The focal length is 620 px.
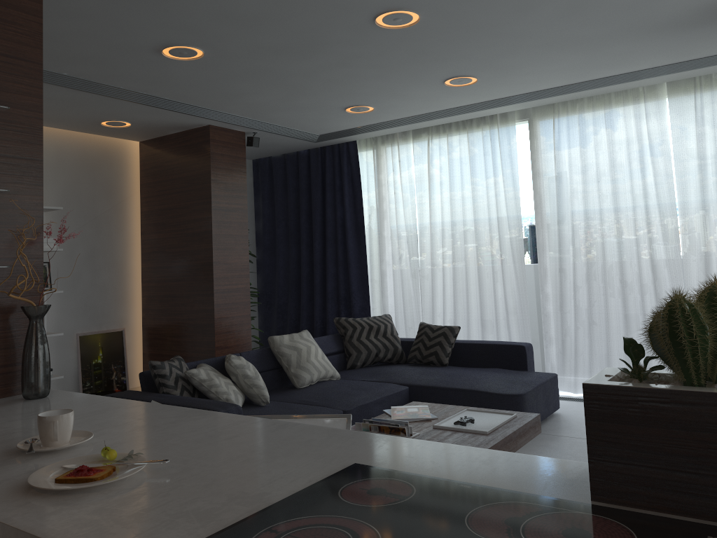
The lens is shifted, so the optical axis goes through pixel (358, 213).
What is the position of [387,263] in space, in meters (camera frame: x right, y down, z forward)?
(0.31, 0.52, 6.54)

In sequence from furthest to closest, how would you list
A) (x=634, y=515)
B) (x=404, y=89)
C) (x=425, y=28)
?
(x=404, y=89), (x=425, y=28), (x=634, y=515)

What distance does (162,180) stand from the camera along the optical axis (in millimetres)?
6033

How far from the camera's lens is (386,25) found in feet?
11.6

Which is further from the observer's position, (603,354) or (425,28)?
(603,354)

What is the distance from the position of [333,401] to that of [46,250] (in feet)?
9.36

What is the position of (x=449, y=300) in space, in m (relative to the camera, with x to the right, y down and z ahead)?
(0.90, 0.86, 6.13)

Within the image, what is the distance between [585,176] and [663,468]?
4585 mm

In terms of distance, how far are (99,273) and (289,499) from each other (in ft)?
17.4

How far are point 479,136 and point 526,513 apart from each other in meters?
5.22

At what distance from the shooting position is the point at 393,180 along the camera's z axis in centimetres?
656

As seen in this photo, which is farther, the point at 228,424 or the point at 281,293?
the point at 281,293

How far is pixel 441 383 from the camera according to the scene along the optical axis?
14.9 ft

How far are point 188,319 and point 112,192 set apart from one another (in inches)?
59.5

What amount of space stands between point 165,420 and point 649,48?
3818 mm

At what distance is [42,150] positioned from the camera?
2527mm

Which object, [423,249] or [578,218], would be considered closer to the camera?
[578,218]

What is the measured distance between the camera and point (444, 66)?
431 cm

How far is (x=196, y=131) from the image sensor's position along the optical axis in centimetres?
578

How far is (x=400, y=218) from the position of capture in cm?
644

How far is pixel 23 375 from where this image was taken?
242 inches

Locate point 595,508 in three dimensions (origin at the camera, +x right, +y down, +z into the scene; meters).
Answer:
(0.40, 0.50, 1.05)

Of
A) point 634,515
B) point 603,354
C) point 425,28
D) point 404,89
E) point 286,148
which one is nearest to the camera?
point 634,515
